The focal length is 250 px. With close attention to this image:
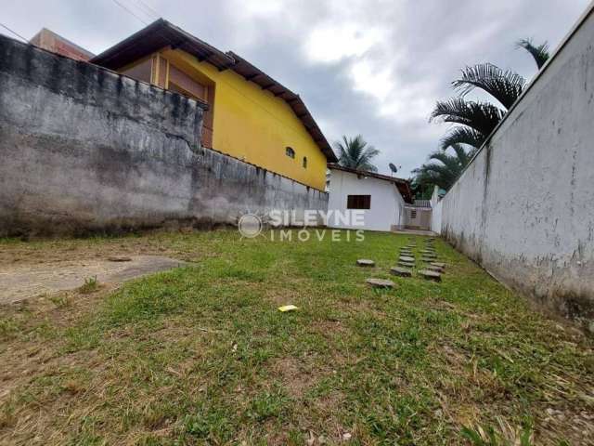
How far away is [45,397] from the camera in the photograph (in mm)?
1040

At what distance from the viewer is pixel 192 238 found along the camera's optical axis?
19.1 feet

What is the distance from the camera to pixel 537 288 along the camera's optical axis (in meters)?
2.17

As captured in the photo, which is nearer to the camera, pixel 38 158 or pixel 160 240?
pixel 38 158

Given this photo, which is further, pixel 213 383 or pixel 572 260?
pixel 572 260

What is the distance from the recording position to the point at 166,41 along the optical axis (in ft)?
23.5

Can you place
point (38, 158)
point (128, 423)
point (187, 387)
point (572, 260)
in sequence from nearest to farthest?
point (128, 423)
point (187, 387)
point (572, 260)
point (38, 158)

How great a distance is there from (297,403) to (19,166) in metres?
5.46

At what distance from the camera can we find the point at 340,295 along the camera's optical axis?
2416 millimetres

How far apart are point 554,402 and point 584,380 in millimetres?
326

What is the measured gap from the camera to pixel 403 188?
14.3m

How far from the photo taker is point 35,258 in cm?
315

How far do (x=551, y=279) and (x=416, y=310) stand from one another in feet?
3.56

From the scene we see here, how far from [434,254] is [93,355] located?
5707 millimetres

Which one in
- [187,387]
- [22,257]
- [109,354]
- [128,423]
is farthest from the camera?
[22,257]

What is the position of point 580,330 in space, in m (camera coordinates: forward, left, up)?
(1.64, -1.86, -0.70)

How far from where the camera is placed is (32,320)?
1.67 metres

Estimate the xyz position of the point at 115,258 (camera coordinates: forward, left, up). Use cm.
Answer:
(347, 252, -50)

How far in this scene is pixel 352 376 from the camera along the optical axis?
1.23 metres

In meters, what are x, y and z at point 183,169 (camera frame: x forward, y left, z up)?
(6.23, 2.83, 1.33)

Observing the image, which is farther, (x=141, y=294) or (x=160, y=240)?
(x=160, y=240)

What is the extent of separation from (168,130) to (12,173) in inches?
111

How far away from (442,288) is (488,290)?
18.9 inches
